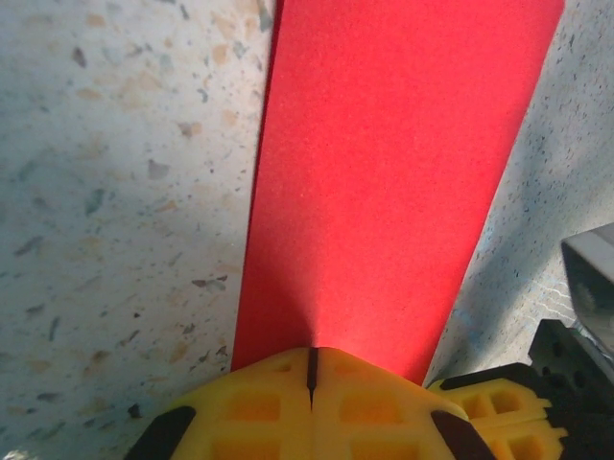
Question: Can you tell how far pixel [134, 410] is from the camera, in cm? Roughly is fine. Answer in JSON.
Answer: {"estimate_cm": 6}

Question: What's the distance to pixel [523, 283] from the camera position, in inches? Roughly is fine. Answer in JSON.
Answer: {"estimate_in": 8}

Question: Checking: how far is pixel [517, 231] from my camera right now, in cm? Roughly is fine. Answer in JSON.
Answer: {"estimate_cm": 17}

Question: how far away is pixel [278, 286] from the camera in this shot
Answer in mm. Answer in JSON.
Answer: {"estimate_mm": 78}

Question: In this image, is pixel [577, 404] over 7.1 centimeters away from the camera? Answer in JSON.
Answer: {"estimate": true}

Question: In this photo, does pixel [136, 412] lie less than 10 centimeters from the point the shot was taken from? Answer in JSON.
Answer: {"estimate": true}

